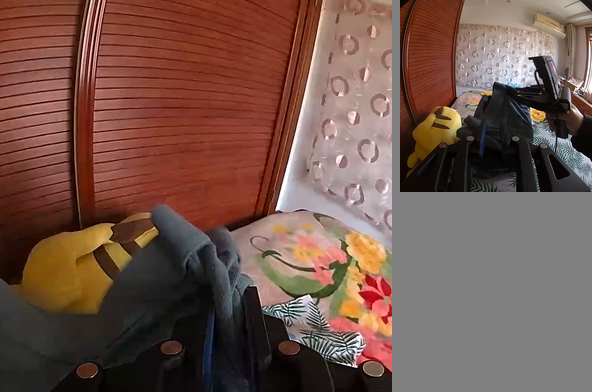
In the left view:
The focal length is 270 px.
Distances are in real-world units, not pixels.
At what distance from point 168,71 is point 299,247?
663mm

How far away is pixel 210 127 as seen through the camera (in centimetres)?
85.5

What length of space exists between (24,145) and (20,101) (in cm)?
10.0

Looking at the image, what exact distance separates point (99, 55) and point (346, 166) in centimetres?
168.6

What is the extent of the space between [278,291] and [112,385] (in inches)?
26.52

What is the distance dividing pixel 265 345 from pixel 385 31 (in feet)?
6.603

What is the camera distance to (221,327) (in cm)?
9.0

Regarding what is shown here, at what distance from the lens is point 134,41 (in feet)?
1.953

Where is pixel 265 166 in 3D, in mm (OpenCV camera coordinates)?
(276, -123, 1111)

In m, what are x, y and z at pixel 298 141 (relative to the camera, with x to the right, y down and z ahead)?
(0.763, -0.426, 2.020)

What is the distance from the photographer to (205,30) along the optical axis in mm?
691

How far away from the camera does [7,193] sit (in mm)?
552

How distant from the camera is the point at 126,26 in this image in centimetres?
56.5

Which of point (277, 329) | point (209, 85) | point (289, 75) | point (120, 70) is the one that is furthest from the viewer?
point (289, 75)

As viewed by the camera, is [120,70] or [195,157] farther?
[195,157]

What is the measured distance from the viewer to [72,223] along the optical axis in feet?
2.295

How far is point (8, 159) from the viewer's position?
0.530m

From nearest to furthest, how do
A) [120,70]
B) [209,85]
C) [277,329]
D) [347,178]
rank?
[277,329]
[120,70]
[209,85]
[347,178]

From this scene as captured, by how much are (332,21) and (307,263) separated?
1.766 meters

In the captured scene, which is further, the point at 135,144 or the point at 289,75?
the point at 289,75

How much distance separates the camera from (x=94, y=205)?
2.324 ft

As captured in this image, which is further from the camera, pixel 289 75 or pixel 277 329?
pixel 289 75

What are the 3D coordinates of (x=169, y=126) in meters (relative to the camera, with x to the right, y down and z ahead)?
(-0.076, -0.194, 0.765)
